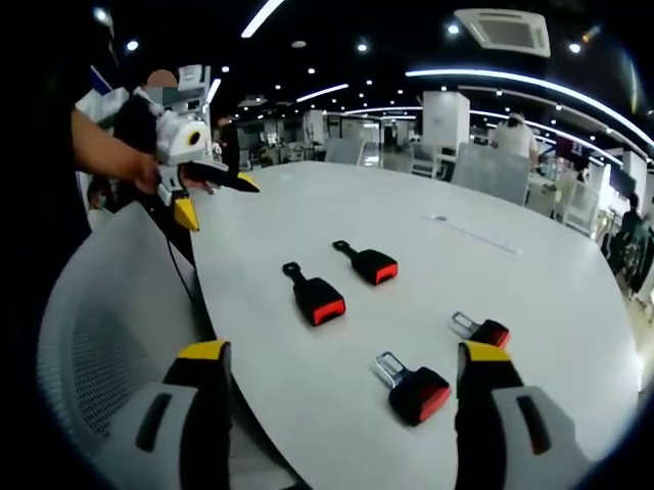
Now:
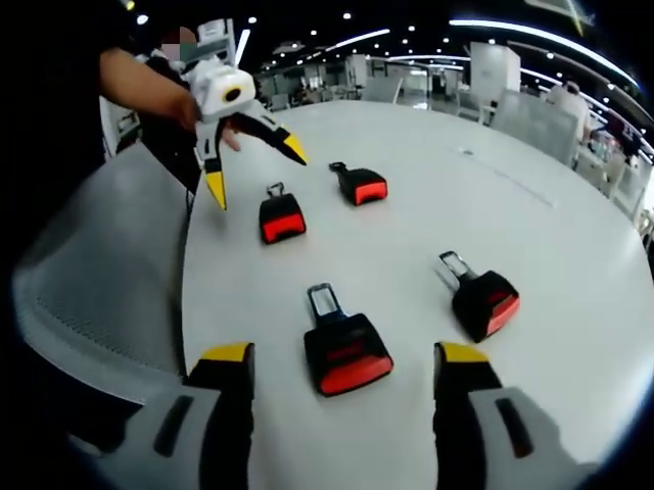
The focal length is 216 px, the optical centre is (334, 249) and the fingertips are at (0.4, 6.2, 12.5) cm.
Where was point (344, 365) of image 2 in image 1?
[428, 400]
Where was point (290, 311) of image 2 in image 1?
[362, 380]
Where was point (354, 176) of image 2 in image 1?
[365, 257]
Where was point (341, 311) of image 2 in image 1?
[407, 369]
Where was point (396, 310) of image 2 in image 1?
[435, 360]
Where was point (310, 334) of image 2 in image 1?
[395, 388]
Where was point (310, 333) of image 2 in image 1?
[395, 388]
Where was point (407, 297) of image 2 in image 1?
[438, 350]
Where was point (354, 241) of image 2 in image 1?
[385, 316]
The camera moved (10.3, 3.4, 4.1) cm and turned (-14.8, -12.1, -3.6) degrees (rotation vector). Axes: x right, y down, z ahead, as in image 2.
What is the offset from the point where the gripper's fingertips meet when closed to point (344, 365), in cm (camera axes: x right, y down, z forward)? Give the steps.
In image 1: (428, 400)
Lens distortion: too large to triangulate
Depth ~ 11.5 cm
Right of the camera ~ 0.6 cm
Down from the camera ~ 6.9 cm
From the fingertips = (right, down, depth) - fingertips = (0.6, 6.9, 11.5) - (0.4, 6.2, 12.5) = (0.2, 0.7, -1.0) cm
Between the fingers? yes
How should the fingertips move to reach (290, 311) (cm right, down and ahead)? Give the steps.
In image 1: (362, 380)
Lens distortion: large, but it mostly cancels out here
Corrected for the turn = (362, 380) rotated by (14.8, 12.1, 3.6) degrees = (398, 319)
Disparity in x = 398 - 290 = 108 px
Pixels from centre = 398 - 334 = 64 px
Depth = (focal length * move right - pixels from centre * move ahead) / disparity = (216 * 10.3 - 64 * 4.1) / 108 = (2224.8 - 262.4) / 108 = 1962.4 / 108 = 18.2 cm
Right of the camera ~ -3.8 cm
Down from the camera ~ 5.5 cm
From the fingertips = (right, down, depth) - fingertips = (-3.8, 5.5, 18.2) - (0.4, 6.2, 12.5) = (-4.2, -0.7, 5.7) cm
Between the fingers? no
